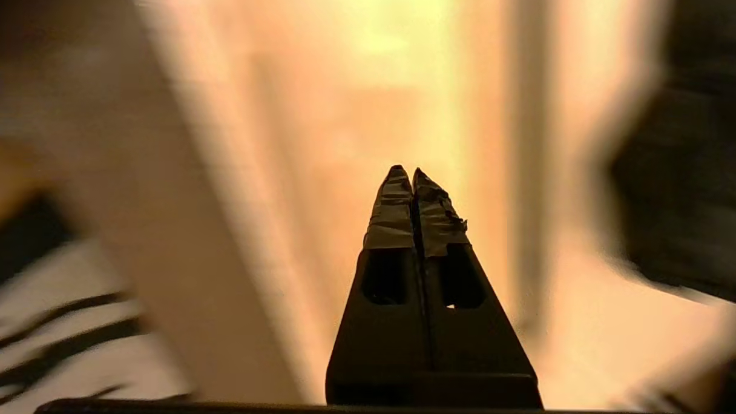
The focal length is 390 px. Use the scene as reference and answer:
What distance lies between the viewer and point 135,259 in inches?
23.89

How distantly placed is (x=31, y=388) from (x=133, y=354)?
0.461ft

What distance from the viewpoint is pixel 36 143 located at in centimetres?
50.8

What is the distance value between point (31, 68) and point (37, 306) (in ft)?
1.102

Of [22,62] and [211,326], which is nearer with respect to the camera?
[22,62]

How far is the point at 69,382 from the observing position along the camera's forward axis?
63.2 cm

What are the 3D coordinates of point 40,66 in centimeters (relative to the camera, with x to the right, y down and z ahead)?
(-40.4, -17.4, 48.4)

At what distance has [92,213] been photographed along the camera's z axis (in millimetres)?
562

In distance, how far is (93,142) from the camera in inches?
20.97

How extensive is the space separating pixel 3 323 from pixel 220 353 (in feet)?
1.010

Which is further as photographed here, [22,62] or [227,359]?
[227,359]

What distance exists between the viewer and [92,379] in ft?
2.115

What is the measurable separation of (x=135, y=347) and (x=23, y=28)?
486mm

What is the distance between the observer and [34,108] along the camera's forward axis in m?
0.496

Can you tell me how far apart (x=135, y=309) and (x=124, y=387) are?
15.6 centimetres

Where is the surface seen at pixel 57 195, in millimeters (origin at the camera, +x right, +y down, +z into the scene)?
(-425, -16, 537)

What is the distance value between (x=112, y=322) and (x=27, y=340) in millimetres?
106

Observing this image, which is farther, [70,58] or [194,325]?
[194,325]

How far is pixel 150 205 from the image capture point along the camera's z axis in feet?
1.929

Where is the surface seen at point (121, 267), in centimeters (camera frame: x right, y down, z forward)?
(-37.8, 9.3, 60.3)

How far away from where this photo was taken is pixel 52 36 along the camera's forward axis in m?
0.478
